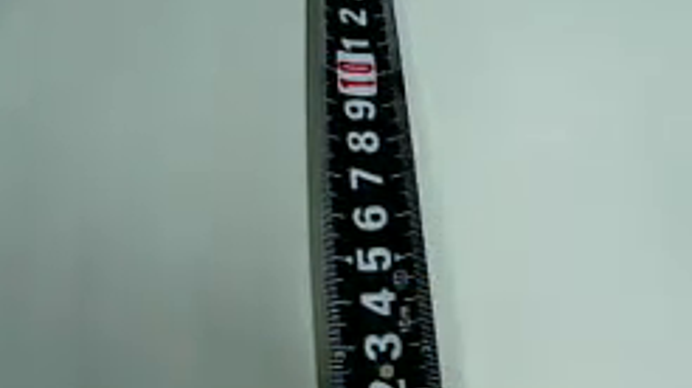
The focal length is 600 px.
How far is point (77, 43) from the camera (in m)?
0.174
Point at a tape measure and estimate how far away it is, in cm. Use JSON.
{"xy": [383, 383], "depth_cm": 11.3}
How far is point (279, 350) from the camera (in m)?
0.135
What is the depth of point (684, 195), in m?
0.145
